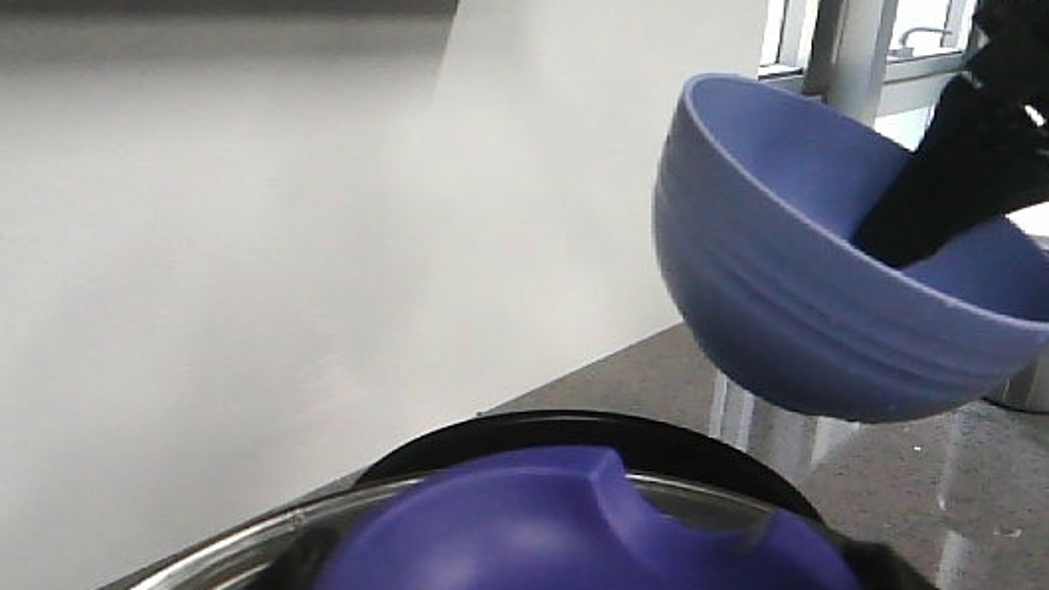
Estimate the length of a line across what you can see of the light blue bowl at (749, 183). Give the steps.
True span ≈ 12.0 cm
Edges: (663, 157), (993, 385)
Span in pixels = √((993 − 663)² + (385 − 157)²) = 401 px
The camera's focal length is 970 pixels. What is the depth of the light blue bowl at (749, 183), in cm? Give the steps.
Depth = focal length × true span ÷ span in pixels = 970 × 12.0 ÷ 401 = 29.0 cm
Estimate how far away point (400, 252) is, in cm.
58.0
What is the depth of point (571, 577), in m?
0.098
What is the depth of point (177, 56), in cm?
43.4
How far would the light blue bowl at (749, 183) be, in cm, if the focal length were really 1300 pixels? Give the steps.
Depth = focal length × true span ÷ span in pixels = 1300 × 12.0 ÷ 401 = 38.9 cm
